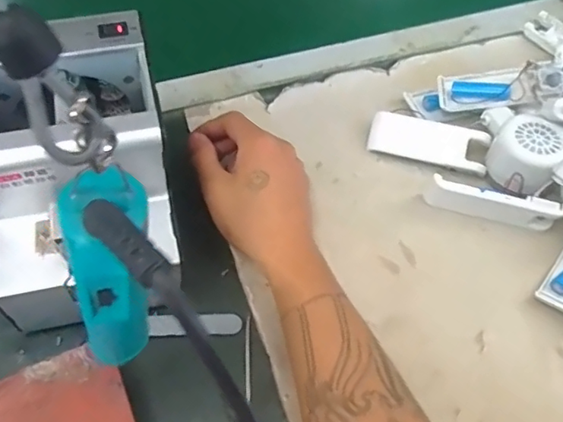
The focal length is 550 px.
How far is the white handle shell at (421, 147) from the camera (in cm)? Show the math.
Edge pixels: (372, 121), (488, 146)
Physical size: about 11.0 cm
Size in pixels = sqrt((488 - 372)^2 + (146 - 121)^2) = 119 px
Depth = focal length * physical size / size in pixels = 550 * 11.0 / 119 = 50.8 cm
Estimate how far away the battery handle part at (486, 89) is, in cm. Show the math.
Edge pixels: (437, 95), (535, 84)
Physical size: about 9.2 cm
Size in pixels = sqrt((535 - 437)^2 + (95 - 84)^2) = 99 px
Depth = focal length * physical size / size in pixels = 550 * 9.2 / 99 = 51.1 cm
